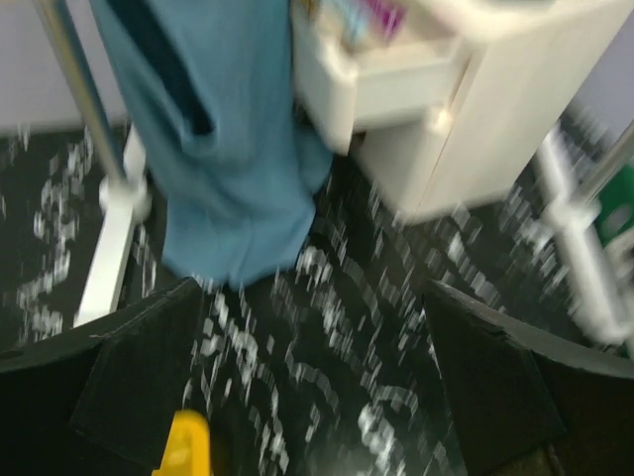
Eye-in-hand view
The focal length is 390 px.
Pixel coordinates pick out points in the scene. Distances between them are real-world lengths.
d(pixel (40, 382), pixel (538, 18)): 41.9 centimetres
pixel (465, 383) depth from viewpoint: 11.1 centimetres
pixel (369, 97) camera range: 35.3 centimetres
greater camera distance (pixel (40, 382), pixel (317, 433)): Pixel (317, 433)
pixel (140, 183) distance from viewpoint: 48.5 centimetres
